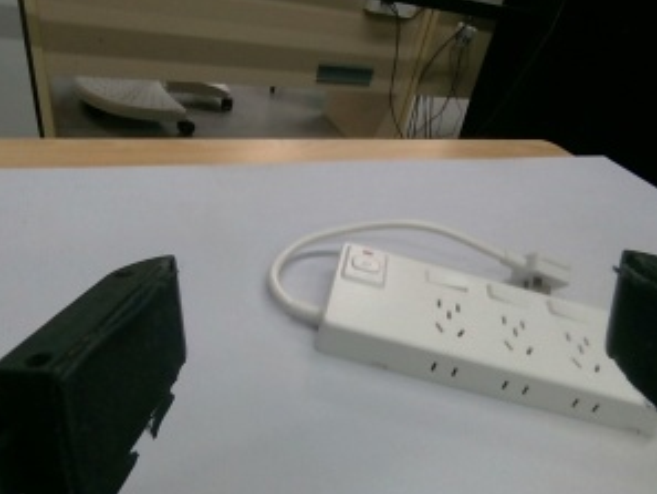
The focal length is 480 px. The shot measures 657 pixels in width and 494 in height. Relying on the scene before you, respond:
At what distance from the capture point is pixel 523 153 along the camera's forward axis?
699 millimetres

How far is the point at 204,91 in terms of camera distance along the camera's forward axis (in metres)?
2.126

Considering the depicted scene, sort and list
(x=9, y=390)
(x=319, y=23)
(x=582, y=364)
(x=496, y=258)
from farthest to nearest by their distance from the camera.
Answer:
(x=319, y=23)
(x=496, y=258)
(x=582, y=364)
(x=9, y=390)

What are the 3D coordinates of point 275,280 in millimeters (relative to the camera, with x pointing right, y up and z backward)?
(-34, -22, -317)

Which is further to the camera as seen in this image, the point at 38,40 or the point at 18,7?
the point at 38,40

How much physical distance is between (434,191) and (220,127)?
5.496ft

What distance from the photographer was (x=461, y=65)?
5.928 ft

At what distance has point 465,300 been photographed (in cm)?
31.8

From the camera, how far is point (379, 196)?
1.515 ft

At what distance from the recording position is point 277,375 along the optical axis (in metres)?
0.269

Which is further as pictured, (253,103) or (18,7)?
(253,103)

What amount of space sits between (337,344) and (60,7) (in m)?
1.334

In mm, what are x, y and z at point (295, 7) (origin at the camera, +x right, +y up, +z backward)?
(-98, 719, -1443)

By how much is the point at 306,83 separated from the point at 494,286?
142.1 cm

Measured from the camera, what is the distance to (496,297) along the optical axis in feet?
1.067

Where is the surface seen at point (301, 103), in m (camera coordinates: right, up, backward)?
(-0.132, 0.734, -2.456)

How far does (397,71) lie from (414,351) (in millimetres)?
1608

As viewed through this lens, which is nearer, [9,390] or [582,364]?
[9,390]

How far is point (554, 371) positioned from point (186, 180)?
0.318 m

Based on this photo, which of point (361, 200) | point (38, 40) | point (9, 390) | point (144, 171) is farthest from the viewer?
point (38, 40)

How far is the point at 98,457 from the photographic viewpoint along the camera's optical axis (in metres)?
0.066

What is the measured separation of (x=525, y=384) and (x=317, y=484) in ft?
0.444

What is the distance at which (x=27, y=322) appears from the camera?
26.6 cm
